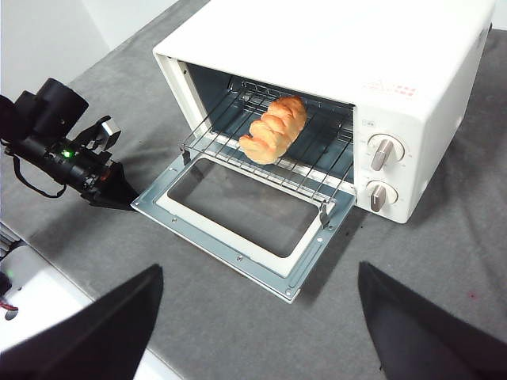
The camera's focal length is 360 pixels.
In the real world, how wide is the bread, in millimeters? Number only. 53
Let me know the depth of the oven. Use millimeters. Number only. 396
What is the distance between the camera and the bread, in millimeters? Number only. 451
